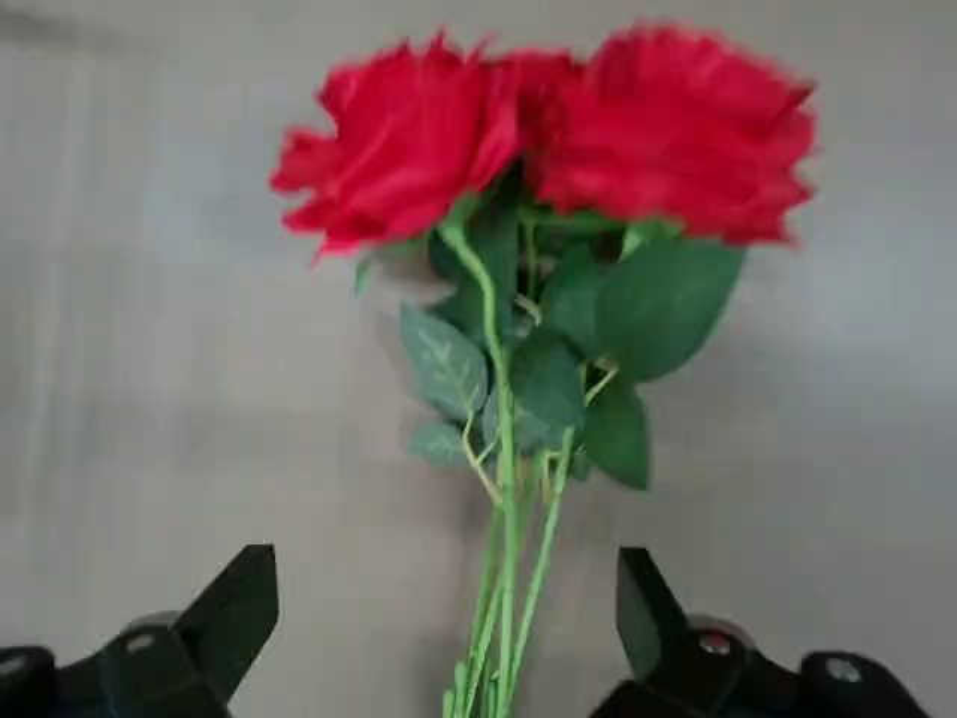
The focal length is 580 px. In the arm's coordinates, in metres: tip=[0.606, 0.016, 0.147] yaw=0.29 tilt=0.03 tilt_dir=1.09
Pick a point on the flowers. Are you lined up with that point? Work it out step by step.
Flowers: at (524, 150)
Where the gripper would land: (461, 454)
Gap right in the image ≈ 0.023 m
Gap up in the image ≈ 0.119 m
Image right, in the arm's axes = (cos(yaw), sin(yaw)) = (cos(0.29), sin(0.29)) = (0.958, 0.286)
Image up, in the arm's axes = (-sin(yaw), cos(yaw)) = (-0.286, 0.958)
Move = gap right · image right + gap up · image up = 0.023 · (0.958, 0.286) + 0.119 · (-0.286, 0.958) = (-0.012, 0.121) m
Goal = tip + move = (0.606, 0.016) + (-0.012, 0.121) = (0.594, 0.137) m
Distance to move = √((-0.012)² + 0.121²) = 0.122 m
Lined up (within 0.02 m)? 0.122 ≥ 0.02, so no
